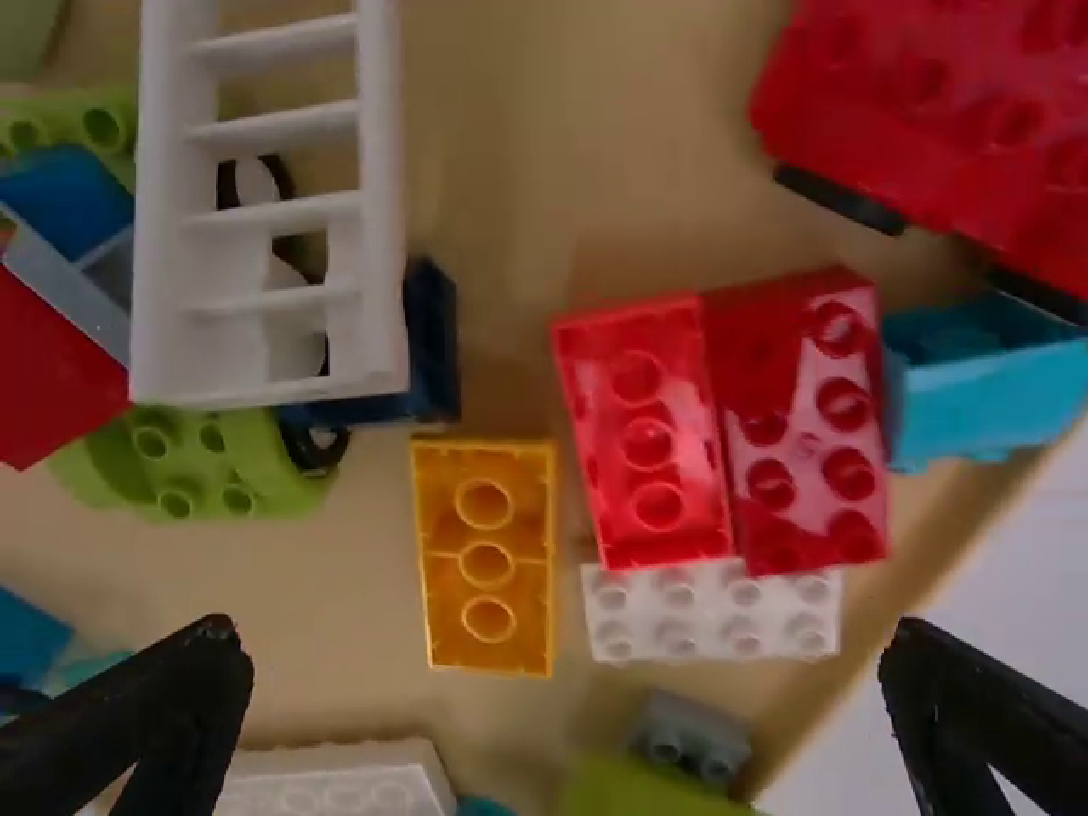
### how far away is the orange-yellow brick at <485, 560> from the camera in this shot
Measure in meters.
~0.161 m

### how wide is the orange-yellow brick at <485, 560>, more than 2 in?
no

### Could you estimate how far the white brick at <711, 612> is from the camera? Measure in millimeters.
~172 mm

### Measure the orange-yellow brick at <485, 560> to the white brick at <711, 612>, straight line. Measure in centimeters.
~6.1 cm

